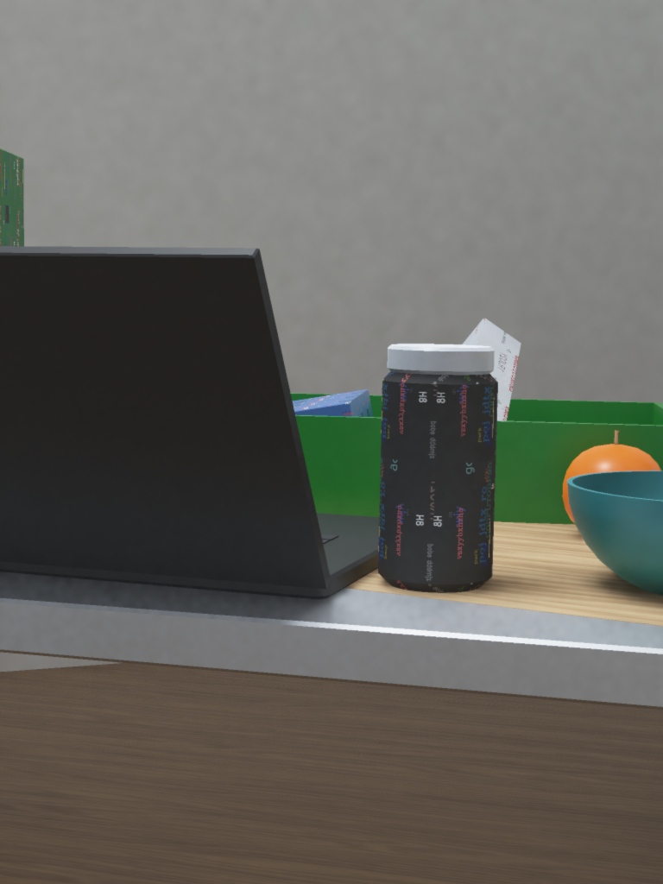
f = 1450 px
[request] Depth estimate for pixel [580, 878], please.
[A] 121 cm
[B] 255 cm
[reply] [B] 255 cm
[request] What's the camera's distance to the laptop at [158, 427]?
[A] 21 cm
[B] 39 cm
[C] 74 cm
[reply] [C] 74 cm
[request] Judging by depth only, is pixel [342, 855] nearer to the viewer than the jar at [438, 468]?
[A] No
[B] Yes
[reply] [A] No
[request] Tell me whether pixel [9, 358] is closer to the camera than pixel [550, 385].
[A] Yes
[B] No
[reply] [A] Yes
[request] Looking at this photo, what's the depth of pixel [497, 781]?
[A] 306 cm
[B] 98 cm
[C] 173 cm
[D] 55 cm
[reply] [A] 306 cm
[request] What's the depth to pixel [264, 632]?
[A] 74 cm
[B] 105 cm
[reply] [A] 74 cm
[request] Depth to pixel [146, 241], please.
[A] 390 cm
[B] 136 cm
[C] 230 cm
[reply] [A] 390 cm
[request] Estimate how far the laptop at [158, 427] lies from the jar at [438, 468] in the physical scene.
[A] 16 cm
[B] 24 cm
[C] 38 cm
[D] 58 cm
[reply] [A] 16 cm
